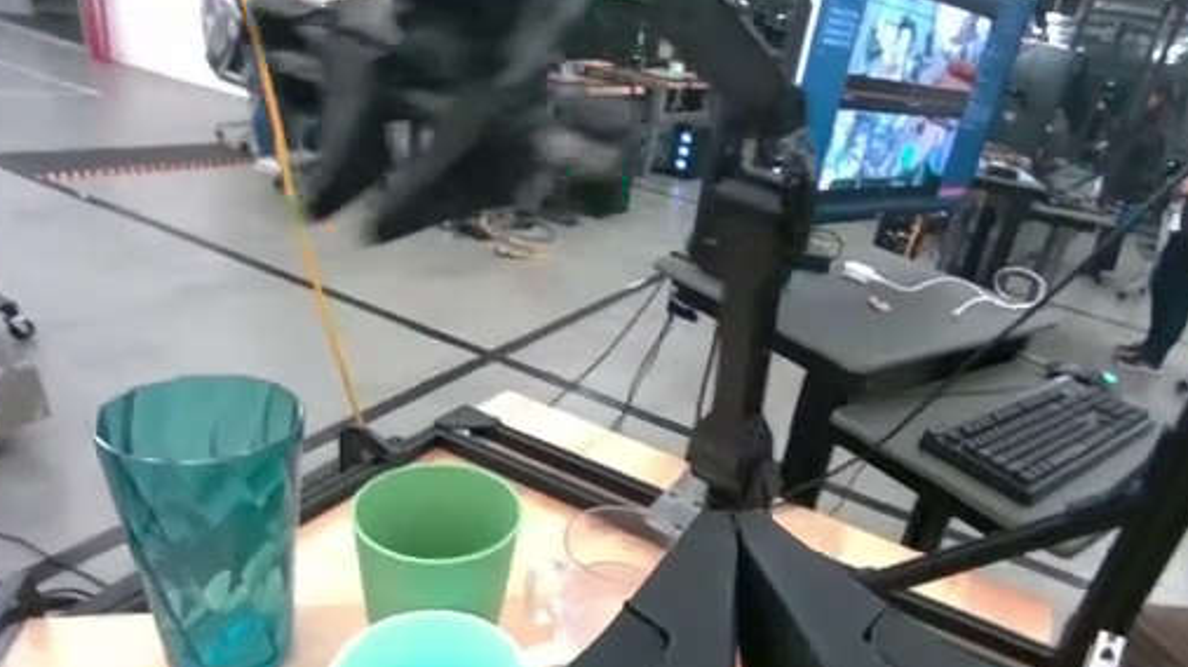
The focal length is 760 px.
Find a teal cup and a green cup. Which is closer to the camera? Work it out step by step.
Teal cup: pixel (433, 656), depth ≈ 37.0 cm
Green cup: pixel (437, 508), depth ≈ 43.2 cm
Depths: 37.0 < 43.2
Answer: teal cup
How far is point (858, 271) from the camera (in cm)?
141.8
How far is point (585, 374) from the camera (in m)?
3.177
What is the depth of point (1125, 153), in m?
4.583
